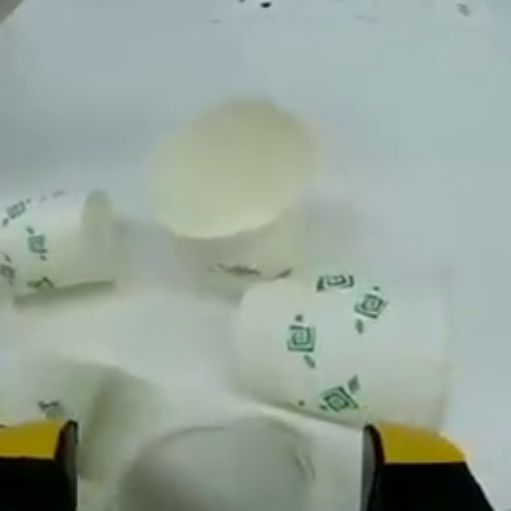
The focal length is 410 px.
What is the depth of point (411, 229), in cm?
21.4
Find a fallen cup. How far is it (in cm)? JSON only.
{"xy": [12, 252], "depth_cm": 21.3}
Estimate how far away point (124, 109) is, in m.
0.339
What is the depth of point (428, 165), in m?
0.232
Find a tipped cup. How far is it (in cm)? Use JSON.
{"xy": [341, 347], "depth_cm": 13.8}
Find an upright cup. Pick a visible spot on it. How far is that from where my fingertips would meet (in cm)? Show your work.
Where the fingertips would meet: pixel (250, 394), depth ≈ 12.8 cm
Upright cup: pixel (237, 179), depth ≈ 16.3 cm
Ahead = object depth - fingertip depth = 16.3 - 12.8 = 3.5 cm
Right of the fingertips ≈ -0.3 cm
Down from the fingertips ≈ -7.5 cm
Straight-line distance = √(ahead² + right² + down²) = √(3.5² + (-0.3)² + (-7.5)²) = 8.3 cm
